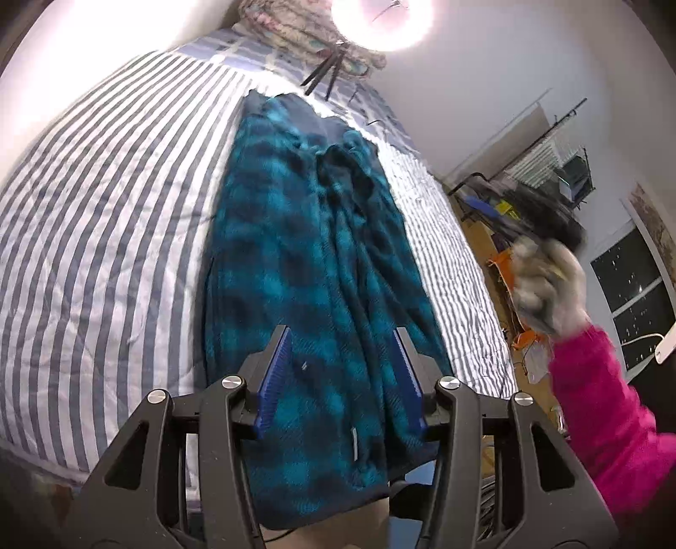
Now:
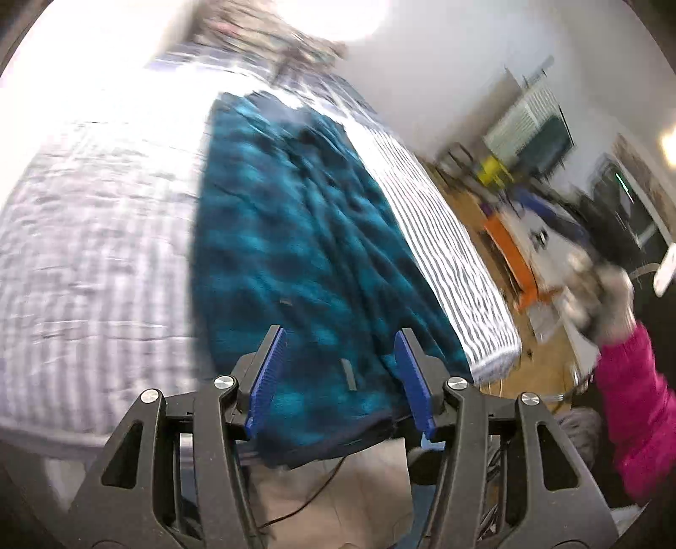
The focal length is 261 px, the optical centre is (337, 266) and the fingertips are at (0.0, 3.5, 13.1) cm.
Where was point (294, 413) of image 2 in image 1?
[299, 483]
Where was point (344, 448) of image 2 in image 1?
[338, 512]
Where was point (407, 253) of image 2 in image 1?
[424, 302]
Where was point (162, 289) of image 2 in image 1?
[164, 328]
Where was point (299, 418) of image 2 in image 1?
[303, 487]
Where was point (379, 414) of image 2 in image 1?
[377, 490]
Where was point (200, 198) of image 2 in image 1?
[215, 219]
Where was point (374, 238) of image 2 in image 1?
[394, 281]
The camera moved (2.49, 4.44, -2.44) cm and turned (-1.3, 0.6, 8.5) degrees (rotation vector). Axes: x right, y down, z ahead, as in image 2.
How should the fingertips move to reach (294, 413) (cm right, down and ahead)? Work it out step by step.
In image 1: (299, 483)
Lens distortion: too large to triangulate
Depth by eye ≈ 16.2 cm
Right of the camera ≈ -3.0 cm
Down from the camera ≈ 10.5 cm
Offset = (right, down, depth) − fingertips = (-3.0, 10.5, 16.2) − (0.0, 3.5, 13.1) = (-3.0, 7.0, 3.1) cm
Is that point where the fingertips would close? no
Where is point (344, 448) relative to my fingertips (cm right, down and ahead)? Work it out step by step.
In image 1: (338, 512)
Lens distortion: too large to triangulate
Depth by eye ≈ 16.5 cm
Right of the camera ≈ 0.5 cm
Down from the camera ≈ 14.1 cm
Offset = (right, down, depth) − fingertips = (0.5, 14.1, 16.5) − (0.0, 3.5, 13.1) = (0.5, 10.6, 3.4) cm
Is that point where the fingertips would close? no
